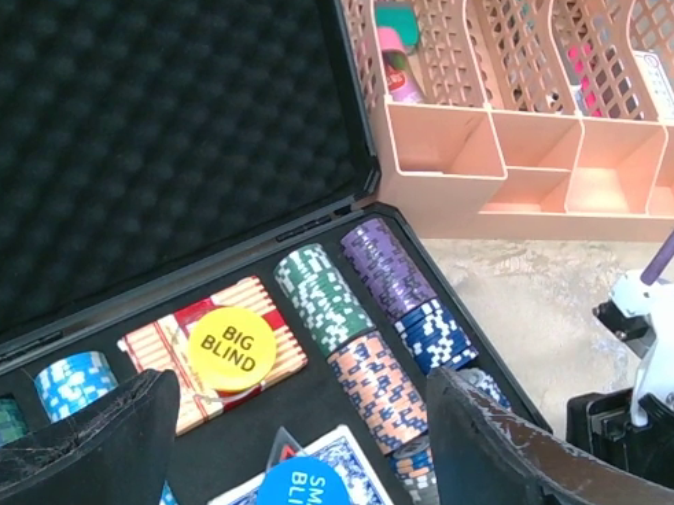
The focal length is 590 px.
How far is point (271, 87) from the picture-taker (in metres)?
0.401

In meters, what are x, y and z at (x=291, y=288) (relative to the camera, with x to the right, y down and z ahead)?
(-0.029, 0.023, 0.376)

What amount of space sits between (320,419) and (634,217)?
330 millimetres

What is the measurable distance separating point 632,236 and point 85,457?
53.8cm

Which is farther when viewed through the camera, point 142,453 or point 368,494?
point 368,494

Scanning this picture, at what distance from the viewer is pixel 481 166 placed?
460 millimetres

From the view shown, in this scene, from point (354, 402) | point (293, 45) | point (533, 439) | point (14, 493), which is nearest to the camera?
point (14, 493)

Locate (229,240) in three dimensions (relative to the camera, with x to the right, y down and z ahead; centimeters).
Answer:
(-7.2, -0.7, 39.4)

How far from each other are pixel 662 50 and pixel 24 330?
0.620 metres

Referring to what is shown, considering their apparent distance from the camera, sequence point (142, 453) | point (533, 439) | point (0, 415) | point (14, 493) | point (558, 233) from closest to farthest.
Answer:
point (14, 493) → point (533, 439) → point (142, 453) → point (0, 415) → point (558, 233)

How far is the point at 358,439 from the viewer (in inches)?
13.60

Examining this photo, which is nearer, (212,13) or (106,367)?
(106,367)

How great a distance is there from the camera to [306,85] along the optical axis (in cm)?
41.3

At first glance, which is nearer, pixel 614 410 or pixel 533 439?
pixel 533 439

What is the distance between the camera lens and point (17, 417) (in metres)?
0.308

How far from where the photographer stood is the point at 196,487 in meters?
0.314

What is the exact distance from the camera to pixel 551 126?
1.559ft

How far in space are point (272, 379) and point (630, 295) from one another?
0.670 ft

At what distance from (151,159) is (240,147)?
2.35 inches

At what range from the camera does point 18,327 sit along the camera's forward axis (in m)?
0.337

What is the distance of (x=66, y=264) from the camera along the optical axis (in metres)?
0.351

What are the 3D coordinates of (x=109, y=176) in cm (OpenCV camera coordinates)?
(-13.8, -4.6, 35.8)

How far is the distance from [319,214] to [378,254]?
0.052 meters
